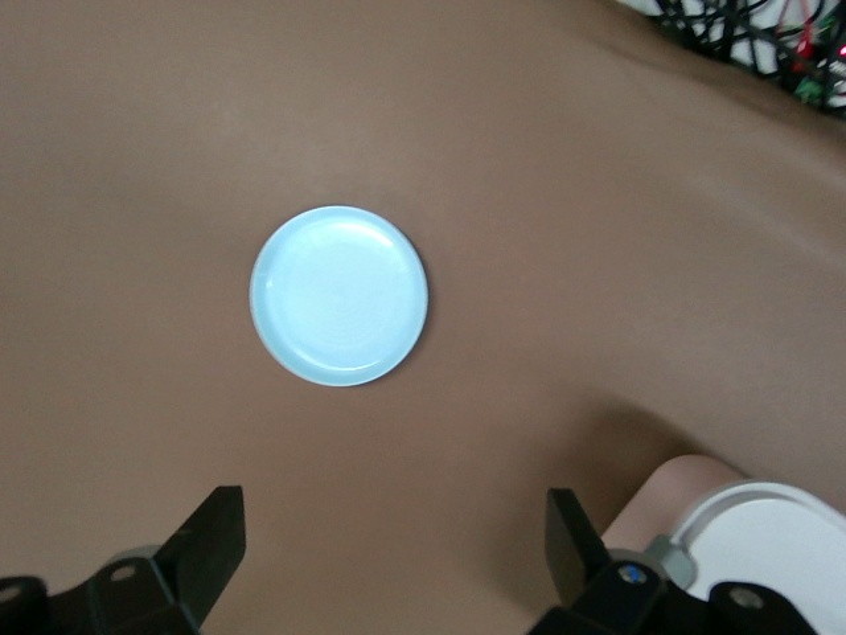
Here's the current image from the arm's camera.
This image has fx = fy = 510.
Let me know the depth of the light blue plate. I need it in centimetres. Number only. 54.1
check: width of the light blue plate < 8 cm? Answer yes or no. No
